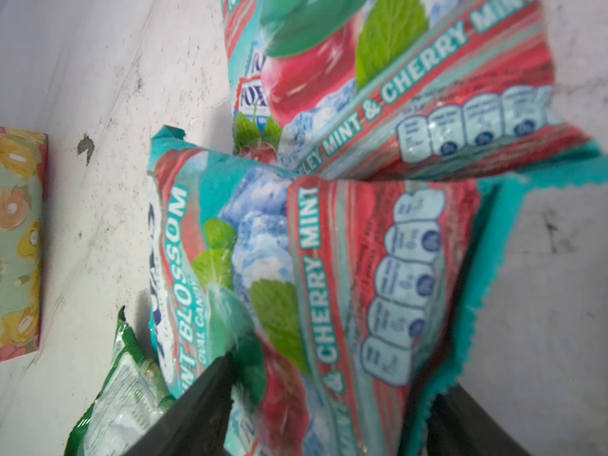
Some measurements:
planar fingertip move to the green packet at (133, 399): 10.5 cm to the left, then 5.9 cm down
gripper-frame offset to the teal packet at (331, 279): 0.2 cm to the right, then 4.9 cm up, then 1.3 cm back
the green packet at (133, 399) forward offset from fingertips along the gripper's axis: 2.3 cm
